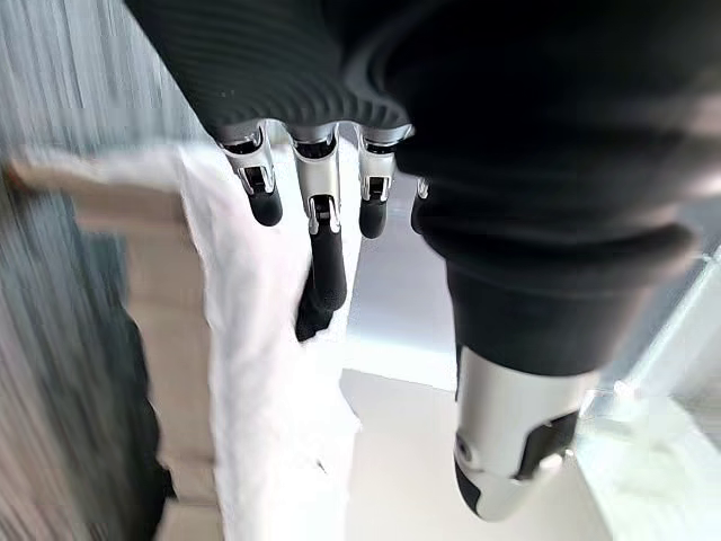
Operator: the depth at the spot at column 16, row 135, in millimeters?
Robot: That's 623 mm.
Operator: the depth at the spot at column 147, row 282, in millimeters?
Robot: That's 681 mm.
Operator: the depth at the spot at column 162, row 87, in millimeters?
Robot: That's 942 mm.
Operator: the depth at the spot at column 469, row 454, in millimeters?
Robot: That's 95 mm.
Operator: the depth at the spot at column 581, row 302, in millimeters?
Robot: That's 67 mm.
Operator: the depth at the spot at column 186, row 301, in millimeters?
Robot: That's 693 mm.
